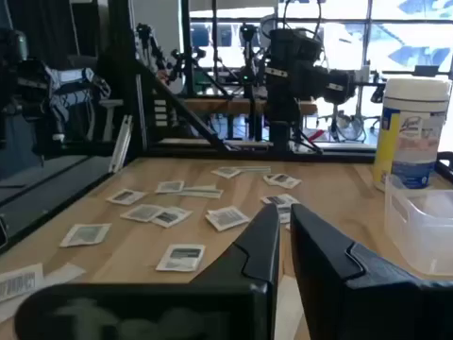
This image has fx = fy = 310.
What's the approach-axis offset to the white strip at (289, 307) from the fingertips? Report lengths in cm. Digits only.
14.9

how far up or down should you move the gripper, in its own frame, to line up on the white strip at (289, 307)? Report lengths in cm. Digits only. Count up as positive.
-18.9

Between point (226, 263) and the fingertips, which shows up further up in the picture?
the fingertips

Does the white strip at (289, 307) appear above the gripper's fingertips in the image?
no

